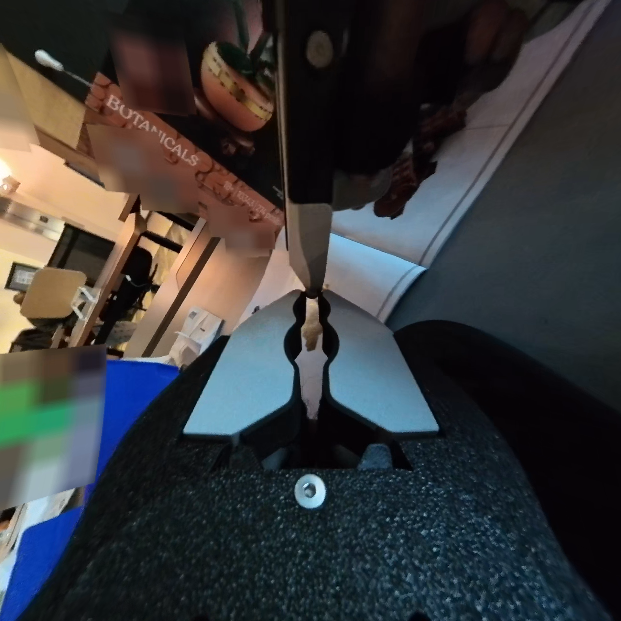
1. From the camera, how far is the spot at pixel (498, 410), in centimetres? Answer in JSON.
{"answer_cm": 10.8}
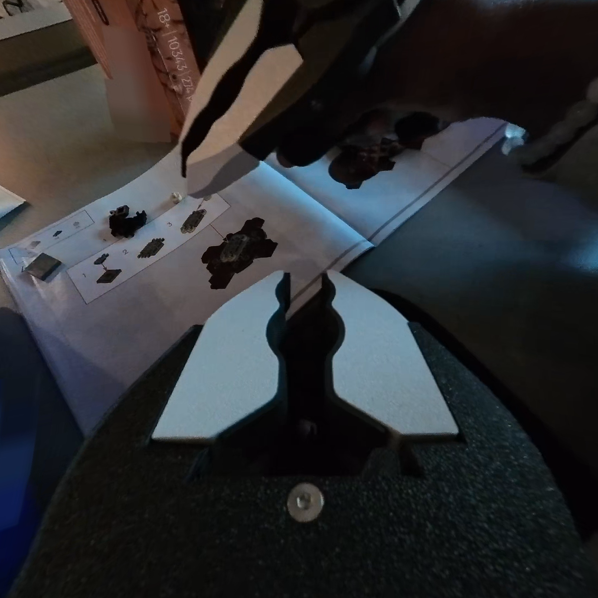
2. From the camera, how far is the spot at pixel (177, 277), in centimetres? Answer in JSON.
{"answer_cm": 19.7}
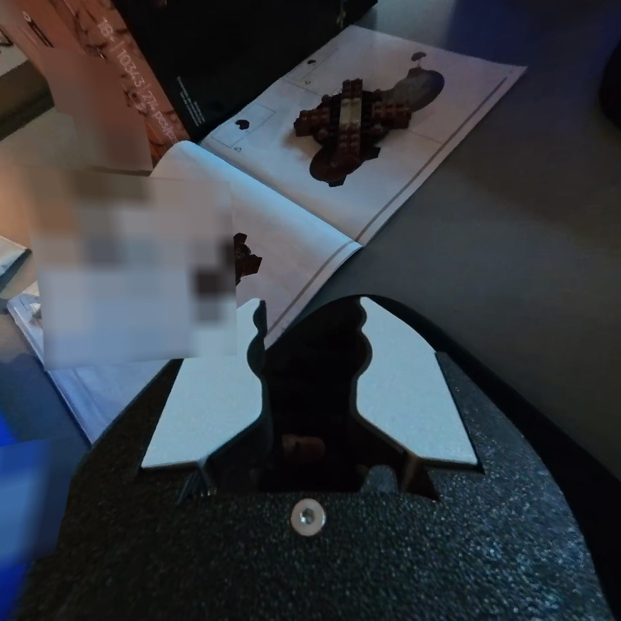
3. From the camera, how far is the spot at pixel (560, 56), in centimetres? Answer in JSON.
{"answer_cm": 22.7}
